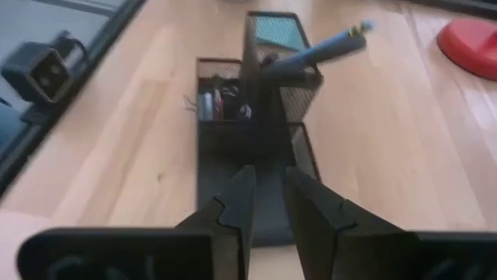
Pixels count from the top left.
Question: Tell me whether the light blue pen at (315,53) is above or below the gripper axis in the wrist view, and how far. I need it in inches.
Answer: Jog 2 inches up.

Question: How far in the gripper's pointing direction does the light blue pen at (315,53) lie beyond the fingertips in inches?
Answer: 4 inches or so.

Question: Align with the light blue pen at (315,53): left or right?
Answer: From what I can see, right.

